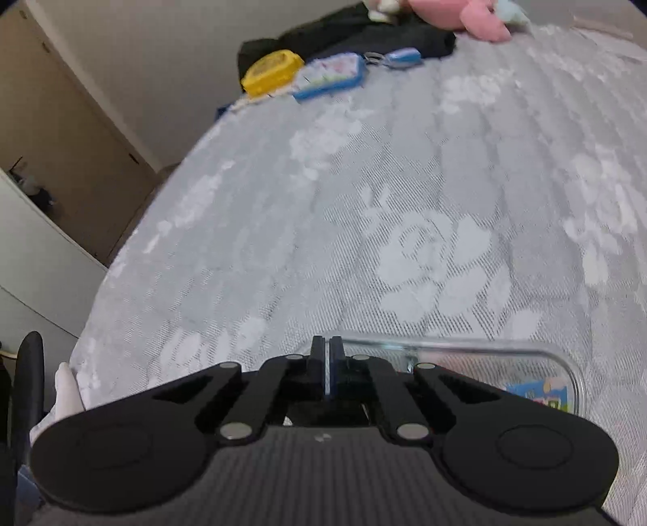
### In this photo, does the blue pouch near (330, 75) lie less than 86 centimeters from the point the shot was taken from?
Yep.

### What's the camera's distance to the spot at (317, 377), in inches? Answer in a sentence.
The camera is separated from the spot at (317, 377) by 3.7 inches.

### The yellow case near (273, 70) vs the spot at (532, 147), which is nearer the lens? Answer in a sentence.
Weighing the yellow case near (273, 70) against the spot at (532, 147) for camera distance, the nearer is the spot at (532, 147).

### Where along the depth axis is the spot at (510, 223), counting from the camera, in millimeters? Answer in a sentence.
The spot at (510, 223) lies at roughly 241 millimeters from the camera.

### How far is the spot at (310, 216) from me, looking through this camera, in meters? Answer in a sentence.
The distance from the camera to the spot at (310, 216) is 0.342 meters.

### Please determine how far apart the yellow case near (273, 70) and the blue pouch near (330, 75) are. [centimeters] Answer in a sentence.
distance from the yellow case near (273, 70) to the blue pouch near (330, 75) is roughly 19.6 centimeters

